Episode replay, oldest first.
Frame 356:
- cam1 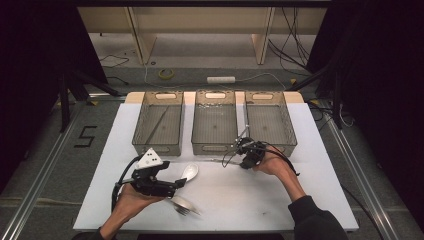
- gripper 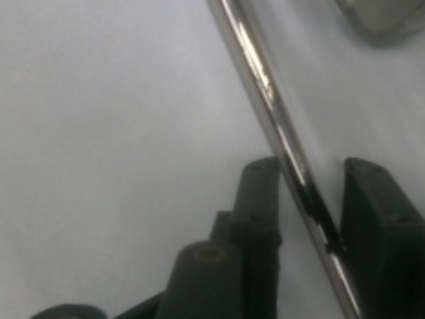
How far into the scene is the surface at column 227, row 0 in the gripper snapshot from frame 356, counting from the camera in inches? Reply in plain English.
As far as I can tell, the surface at column 227, row 0 in the gripper snapshot from frame 356 is 4.3 inches from the camera.
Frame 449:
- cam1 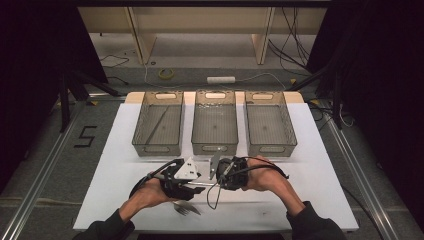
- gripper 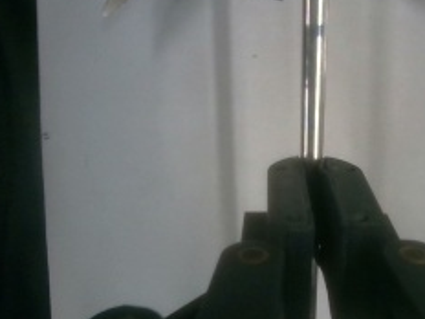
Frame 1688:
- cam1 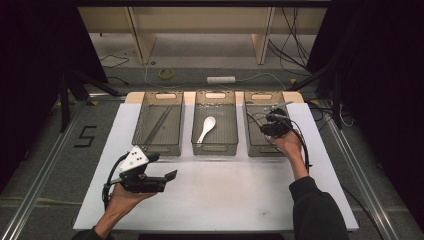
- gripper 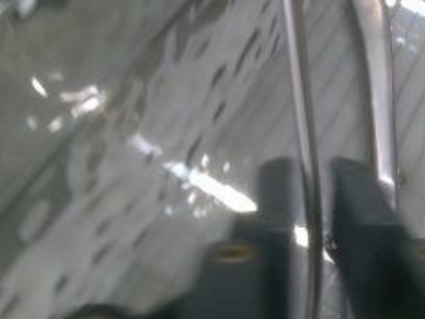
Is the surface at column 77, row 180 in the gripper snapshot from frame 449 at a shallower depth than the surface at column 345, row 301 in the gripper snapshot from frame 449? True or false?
False.
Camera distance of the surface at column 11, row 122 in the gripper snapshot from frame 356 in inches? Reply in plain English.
The z-distance from the camera to the surface at column 11, row 122 in the gripper snapshot from frame 356 is 4.5 inches.
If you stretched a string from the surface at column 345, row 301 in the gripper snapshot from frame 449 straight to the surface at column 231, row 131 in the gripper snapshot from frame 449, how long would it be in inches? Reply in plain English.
Between the surface at column 345, row 301 in the gripper snapshot from frame 449 and the surface at column 231, row 131 in the gripper snapshot from frame 449, the distance is 4.4 inches.
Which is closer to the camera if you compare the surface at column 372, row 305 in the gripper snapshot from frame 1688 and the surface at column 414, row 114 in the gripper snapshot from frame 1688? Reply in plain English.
Measured from the camera, the closer of the surface at column 372, row 305 in the gripper snapshot from frame 1688 and the surface at column 414, row 114 in the gripper snapshot from frame 1688 is the surface at column 372, row 305 in the gripper snapshot from frame 1688.
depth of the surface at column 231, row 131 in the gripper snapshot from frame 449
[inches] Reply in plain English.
The distance from the camera to the surface at column 231, row 131 in the gripper snapshot from frame 449 comes out to 6.9 inches.
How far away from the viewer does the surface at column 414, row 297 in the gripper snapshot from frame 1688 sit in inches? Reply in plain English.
Seen from the camera, the surface at column 414, row 297 in the gripper snapshot from frame 1688 lies at a depth of 2.4 inches.
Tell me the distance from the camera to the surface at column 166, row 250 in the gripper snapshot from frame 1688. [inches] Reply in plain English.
Measured from the camera, the surface at column 166, row 250 in the gripper snapshot from frame 1688 is 6.2 inches away.
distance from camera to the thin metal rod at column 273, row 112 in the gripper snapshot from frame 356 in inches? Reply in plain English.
The depth of the thin metal rod at column 273, row 112 in the gripper snapshot from frame 356 is 4.3 inches.
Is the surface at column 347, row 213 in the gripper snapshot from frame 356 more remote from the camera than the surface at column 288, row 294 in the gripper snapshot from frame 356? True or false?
False.
